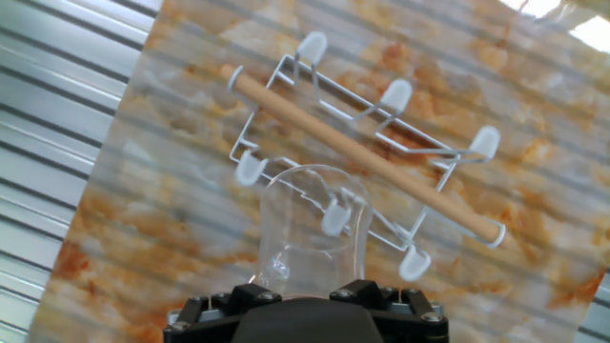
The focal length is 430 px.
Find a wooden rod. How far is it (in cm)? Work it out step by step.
Position in the image: (278, 106)
Opposite edges: (235, 80), (497, 237)
Apparent size = √((497 − 235)² + (237 − 80)²) = 305 px
True size ≈ 22.6 cm
Depth = focal length × true size ÷ apparent size = 430 × 22.6 ÷ 305 = 31.9 cm
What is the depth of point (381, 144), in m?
0.51
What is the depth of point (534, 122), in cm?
51.2
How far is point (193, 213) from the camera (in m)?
0.51
